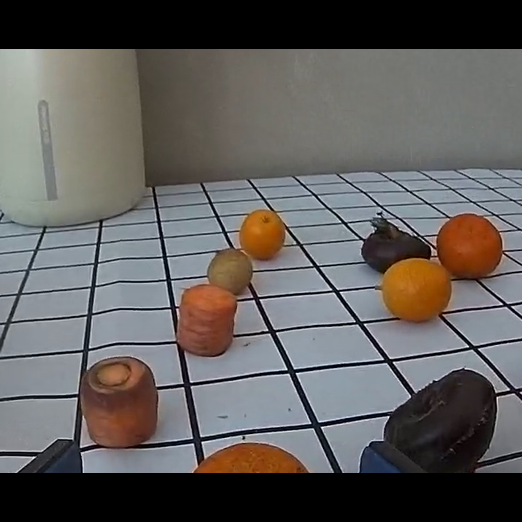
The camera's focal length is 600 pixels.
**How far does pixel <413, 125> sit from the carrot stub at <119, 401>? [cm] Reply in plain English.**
It comes to 53.7 cm.

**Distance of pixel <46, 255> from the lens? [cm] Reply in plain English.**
About 41.3 cm.

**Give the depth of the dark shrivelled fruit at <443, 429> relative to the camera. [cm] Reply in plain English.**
17.8 cm.

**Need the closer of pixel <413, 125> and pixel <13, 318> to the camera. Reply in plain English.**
It's pixel <13, 318>.

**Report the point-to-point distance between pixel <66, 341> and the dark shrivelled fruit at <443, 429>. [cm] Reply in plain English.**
About 19.8 cm apart.

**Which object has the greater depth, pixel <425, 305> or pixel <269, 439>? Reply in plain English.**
The farther one is pixel <425, 305>.

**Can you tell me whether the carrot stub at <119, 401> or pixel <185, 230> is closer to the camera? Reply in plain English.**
I'd say the carrot stub at <119, 401>.

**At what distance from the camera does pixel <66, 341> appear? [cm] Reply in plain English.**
Approximately 29.5 cm.

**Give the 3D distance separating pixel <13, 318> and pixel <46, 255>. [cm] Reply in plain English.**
The distance is about 9.9 cm.

